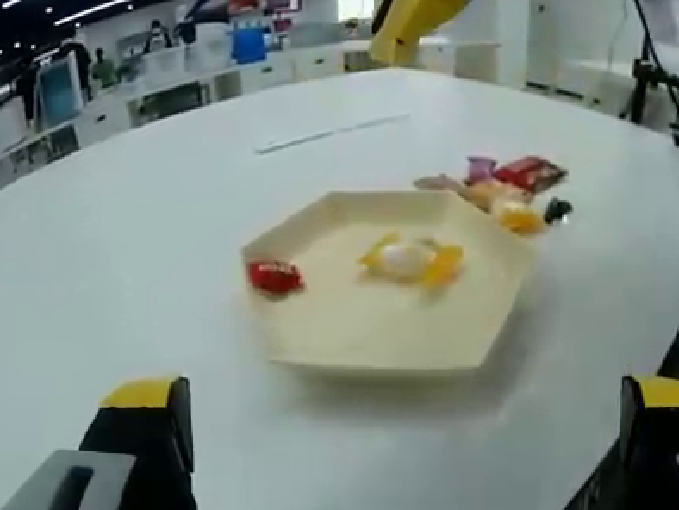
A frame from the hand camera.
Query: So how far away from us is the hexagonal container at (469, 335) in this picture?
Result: 0.223 metres
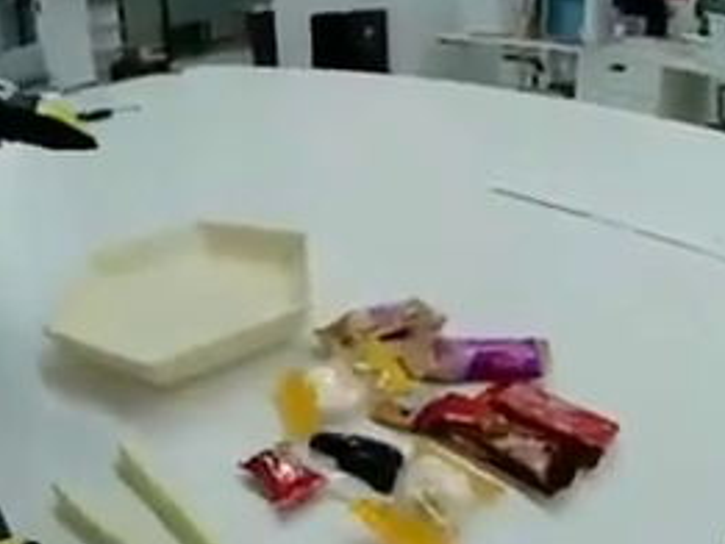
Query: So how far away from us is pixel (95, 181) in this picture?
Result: 0.793 metres
